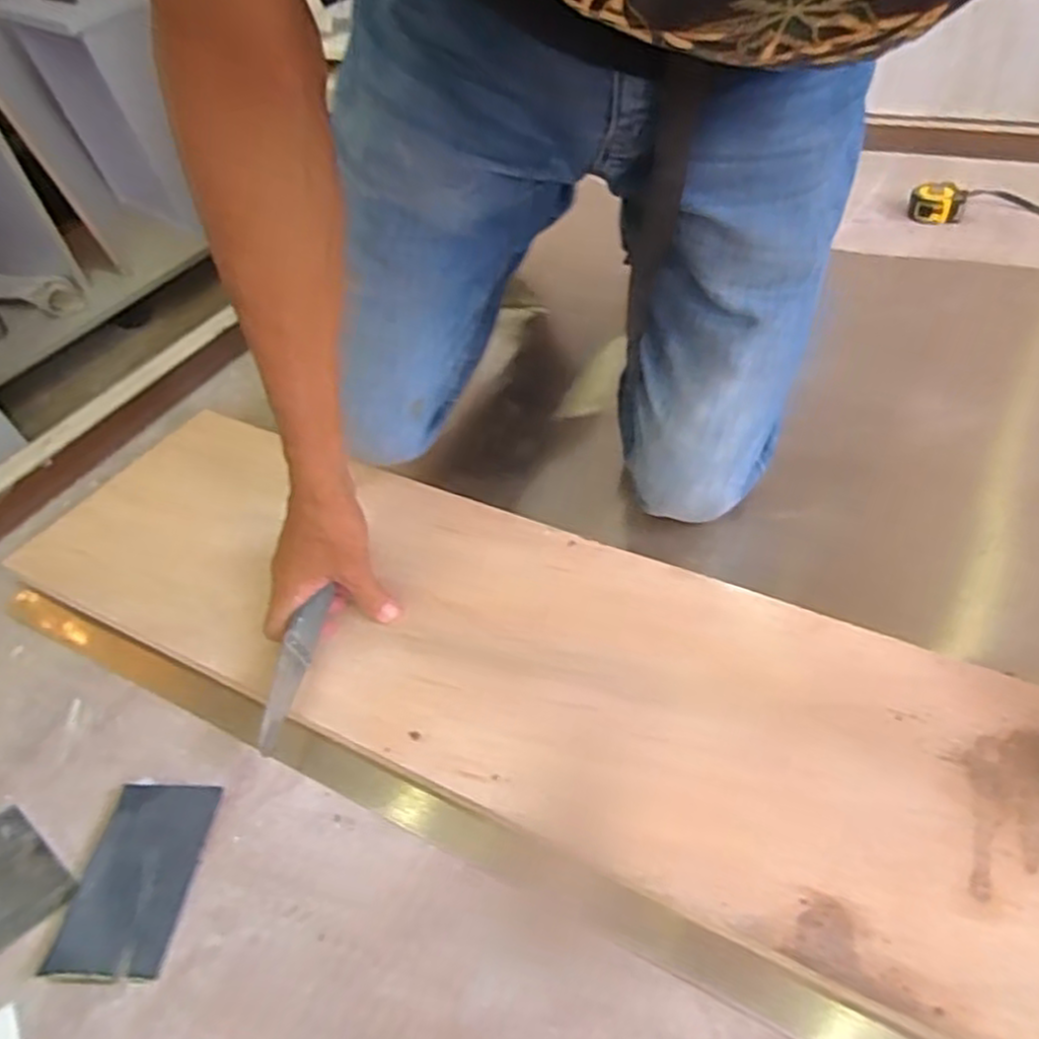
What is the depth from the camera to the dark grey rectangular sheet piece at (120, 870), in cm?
45.7
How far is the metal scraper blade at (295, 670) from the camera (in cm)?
51.7
